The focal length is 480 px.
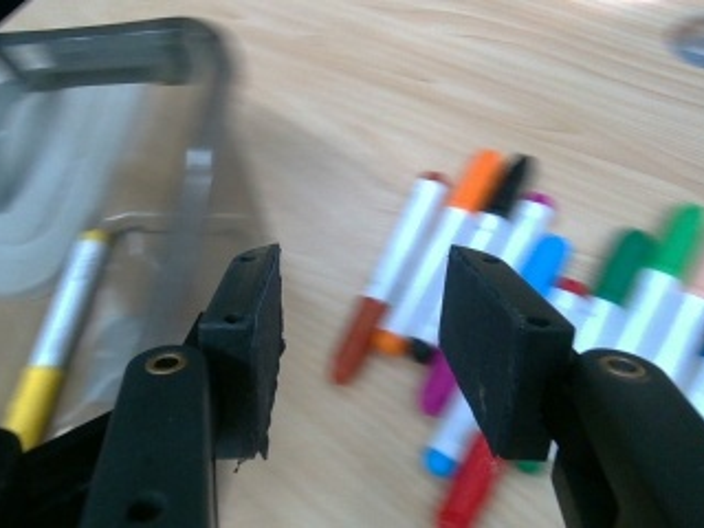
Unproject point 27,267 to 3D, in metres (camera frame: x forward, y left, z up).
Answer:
(0.300, 0.215, -0.002)

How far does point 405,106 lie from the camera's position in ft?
1.073

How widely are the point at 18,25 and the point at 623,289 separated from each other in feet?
1.825

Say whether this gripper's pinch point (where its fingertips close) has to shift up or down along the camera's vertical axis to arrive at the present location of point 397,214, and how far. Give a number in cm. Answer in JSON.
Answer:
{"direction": "up", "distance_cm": 3.6}

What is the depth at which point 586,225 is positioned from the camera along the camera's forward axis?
0.895 ft

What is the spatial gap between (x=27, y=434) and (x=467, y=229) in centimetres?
26.4

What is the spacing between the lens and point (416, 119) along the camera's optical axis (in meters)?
0.321

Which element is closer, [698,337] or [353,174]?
[698,337]

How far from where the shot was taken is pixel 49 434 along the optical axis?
0.253 metres

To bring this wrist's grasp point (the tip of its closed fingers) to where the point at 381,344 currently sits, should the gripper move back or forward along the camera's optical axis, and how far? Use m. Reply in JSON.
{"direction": "forward", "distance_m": 0.132}

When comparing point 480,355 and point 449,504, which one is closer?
point 480,355

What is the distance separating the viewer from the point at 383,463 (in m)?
0.231

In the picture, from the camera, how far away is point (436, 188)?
280mm

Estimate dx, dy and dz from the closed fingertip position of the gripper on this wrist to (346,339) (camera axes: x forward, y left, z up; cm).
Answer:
(13.2, 0.3, -3.2)

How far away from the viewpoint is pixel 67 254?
29.9 centimetres

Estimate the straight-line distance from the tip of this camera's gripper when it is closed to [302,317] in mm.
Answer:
161

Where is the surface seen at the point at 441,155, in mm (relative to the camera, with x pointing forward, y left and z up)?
(306, -56, 69)

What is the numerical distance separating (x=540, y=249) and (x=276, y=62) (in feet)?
0.790

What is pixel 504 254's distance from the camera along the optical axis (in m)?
0.257

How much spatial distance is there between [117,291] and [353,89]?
21.1 cm

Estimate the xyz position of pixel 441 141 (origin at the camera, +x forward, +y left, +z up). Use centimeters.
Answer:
(31.0, -5.6, 7.8)

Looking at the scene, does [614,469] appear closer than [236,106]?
Yes

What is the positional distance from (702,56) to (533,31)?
0.102 metres

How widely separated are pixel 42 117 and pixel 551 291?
0.391 m

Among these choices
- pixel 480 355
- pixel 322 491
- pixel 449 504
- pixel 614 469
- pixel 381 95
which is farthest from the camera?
pixel 381 95

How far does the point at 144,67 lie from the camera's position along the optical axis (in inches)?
8.42

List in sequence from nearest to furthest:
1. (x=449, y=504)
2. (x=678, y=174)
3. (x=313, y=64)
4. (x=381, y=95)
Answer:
(x=449, y=504)
(x=678, y=174)
(x=381, y=95)
(x=313, y=64)
